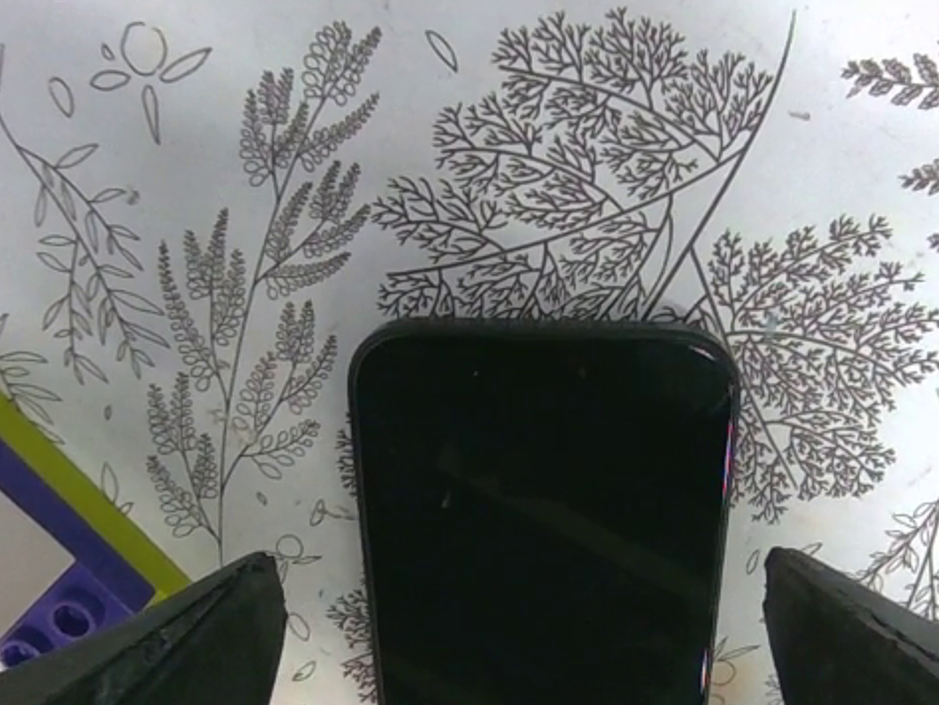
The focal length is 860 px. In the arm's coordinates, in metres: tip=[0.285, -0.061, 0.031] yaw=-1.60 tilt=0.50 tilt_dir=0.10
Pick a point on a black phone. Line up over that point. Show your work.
Black phone: pixel (540, 431)
Spot straight below the gripper: (531, 523)
Gap right in the image ~ 0.001 m
Gap up in the image ~ 0.020 m
Image right, in the arm's axes = (cos(yaw), sin(yaw)) = (cos(-1.60), sin(-1.60)) = (-0.029, -1.000)
Image up, in the arm's axes = (-sin(yaw), cos(yaw)) = (1.000, -0.029)
Move = gap right * image right + gap up * image up = 0.001 * (-0.029, -1.000) + 0.020 * (1.000, -0.029) = (0.020, -0.002) m
Target = tip + move = (0.285, -0.061) + (0.020, -0.002) = (0.305, -0.063) m
Length of the move = sqrt(0.020**2 + (-0.002)**2) = 0.02010 m
Lined up already (within 0.02 m)? 0.02010 >= 0.02, so no
